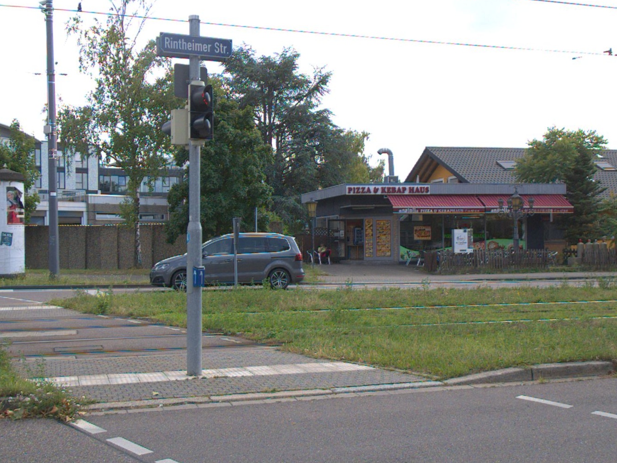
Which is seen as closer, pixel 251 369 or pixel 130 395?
pixel 130 395

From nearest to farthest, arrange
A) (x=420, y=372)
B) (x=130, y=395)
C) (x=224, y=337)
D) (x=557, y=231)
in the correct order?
(x=130, y=395), (x=420, y=372), (x=224, y=337), (x=557, y=231)

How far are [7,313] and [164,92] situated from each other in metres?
24.5

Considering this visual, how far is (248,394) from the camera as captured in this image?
7.15m

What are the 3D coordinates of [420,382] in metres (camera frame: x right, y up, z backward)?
(1.11, -1.44, -7.47)

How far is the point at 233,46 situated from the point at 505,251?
28.5 m

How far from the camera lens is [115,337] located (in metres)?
11.4

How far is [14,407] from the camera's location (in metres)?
6.12

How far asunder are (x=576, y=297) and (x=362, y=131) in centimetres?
6060

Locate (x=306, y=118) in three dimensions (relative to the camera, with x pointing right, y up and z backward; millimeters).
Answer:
(-223, 9021, -62576)

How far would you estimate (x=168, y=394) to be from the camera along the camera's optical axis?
6.93 m

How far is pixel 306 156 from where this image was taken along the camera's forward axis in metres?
61.1

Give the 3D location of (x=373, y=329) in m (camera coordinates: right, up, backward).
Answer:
(1.02, -1.47, -11.73)

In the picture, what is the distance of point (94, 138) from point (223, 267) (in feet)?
52.0

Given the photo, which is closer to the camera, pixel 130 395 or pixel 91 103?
pixel 130 395

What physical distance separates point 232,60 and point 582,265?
3071 cm

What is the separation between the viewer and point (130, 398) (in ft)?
22.3

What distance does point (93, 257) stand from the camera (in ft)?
133

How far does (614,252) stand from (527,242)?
510 cm

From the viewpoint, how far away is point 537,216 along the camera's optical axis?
132ft

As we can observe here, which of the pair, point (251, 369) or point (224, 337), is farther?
point (224, 337)

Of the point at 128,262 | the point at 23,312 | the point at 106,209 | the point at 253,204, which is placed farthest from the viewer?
the point at 106,209

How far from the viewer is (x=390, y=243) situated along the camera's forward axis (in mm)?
39127
